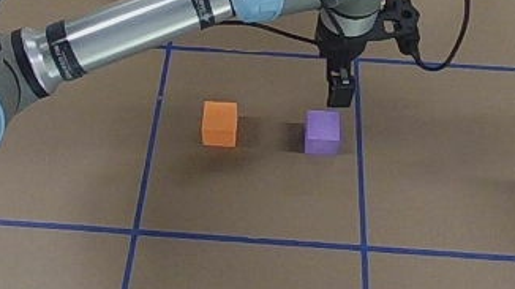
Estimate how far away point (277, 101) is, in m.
1.17
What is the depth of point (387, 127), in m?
1.14
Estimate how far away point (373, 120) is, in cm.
115.1
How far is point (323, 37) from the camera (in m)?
0.79
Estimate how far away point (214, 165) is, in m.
1.09
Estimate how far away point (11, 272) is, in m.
0.98
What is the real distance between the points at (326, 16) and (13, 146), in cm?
68.8
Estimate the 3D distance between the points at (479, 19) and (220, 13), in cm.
76.8
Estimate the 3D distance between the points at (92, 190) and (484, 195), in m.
0.71
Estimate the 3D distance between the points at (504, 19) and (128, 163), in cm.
87.2
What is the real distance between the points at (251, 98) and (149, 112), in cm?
20.7
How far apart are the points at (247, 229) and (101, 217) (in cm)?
25.8
